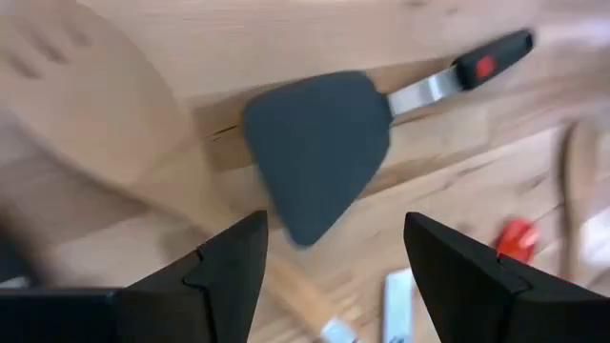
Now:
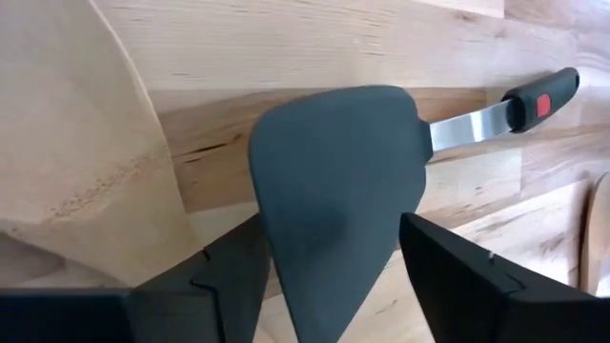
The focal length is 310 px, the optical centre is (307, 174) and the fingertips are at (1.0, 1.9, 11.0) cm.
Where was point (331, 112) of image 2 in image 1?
[300, 97]
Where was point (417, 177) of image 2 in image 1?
[378, 136]
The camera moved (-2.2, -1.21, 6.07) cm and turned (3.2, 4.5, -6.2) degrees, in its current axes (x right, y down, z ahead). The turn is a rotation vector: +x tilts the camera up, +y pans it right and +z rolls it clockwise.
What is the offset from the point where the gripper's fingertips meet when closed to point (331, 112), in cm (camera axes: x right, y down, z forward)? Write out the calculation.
In image 1: (300, 97)
Lens distortion: small
With the camera's turn undone = (300, 97) rotated by (-3.2, -4.5, 6.2) degrees = (283, 113)
Parallax in x = 283 − 331 = -48 px
Pixels from centre = 283 − 307 = -24 px
Depth = (focal length × move right − pixels from centre × move ahead) / parallax = (310 × (-2.2) − (-24) × 6.07) / (-48) = (-682 − (-145.68)) / (-48) = -536.32 / (-48) = 11.2 cm
Right of the camera = (x − centre x) × depth / focal length = (331 − 307) × 11.2 / 310 = 0.9 cm
Down from the camera = (y − centre y) × depth / focal length = (112 − 174) × 11.2 / 310 = -2.2 cm
Offset = (right, down, depth) − fingertips = (0.9, -2.2, 11.2) − (1.0, 1.9, 11.0) = (-0.1, -4.1, 0.2) cm
Between the fingers? no
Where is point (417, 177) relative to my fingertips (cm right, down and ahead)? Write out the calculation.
In image 1: (378, 136)
Lens distortion: small
With the camera's turn undone = (378, 136) rotated by (-3.2, -4.5, 6.2) degrees = (355, 160)
Parallax in x = 355 − 417 = -62 px
Pixels from centre = 355 − 307 = 48 px
Depth = (focal length × move right − pixels from centre × move ahead) / parallax = (310 × (-2.2) − 48 × 6.07) / (-62) = (-682 − 291.36) / (-62) = -973.36 / (-62) = 15.7 cm
Right of the camera = (x − centre x) × depth / focal length = (417 − 307) × 15.7 / 310 = 5.6 cm
Down from the camera = (y − centre y) × depth / focal length = (177 − 174) × 15.7 / 310 = 0.2 cm
Offset = (right, down, depth) − fingertips = (5.6, 0.2, 15.7) − (1.0, 1.9, 11.0) = (4.6, -1.7, 4.7) cm
Between the fingers? no
